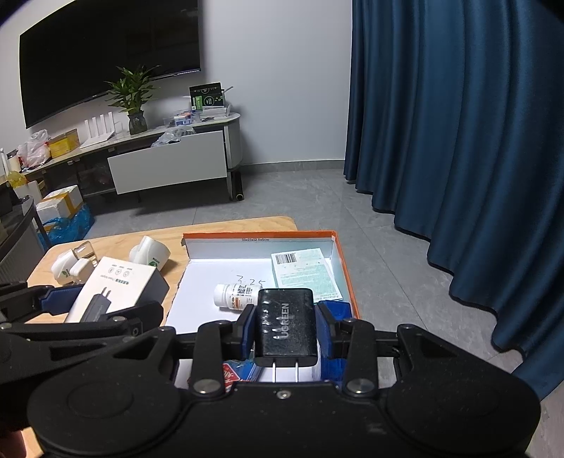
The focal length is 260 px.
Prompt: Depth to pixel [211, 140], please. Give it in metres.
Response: It's 1.025 m away.

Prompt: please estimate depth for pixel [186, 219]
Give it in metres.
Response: Looks like 1.198 m.

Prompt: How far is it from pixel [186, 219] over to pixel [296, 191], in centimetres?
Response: I'd say 60.6 cm.

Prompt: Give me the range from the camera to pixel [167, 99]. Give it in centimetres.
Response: Estimated at 122.8 cm.

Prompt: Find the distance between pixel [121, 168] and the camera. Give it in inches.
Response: Its depth is about 39.4 in.

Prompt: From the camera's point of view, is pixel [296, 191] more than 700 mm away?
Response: yes

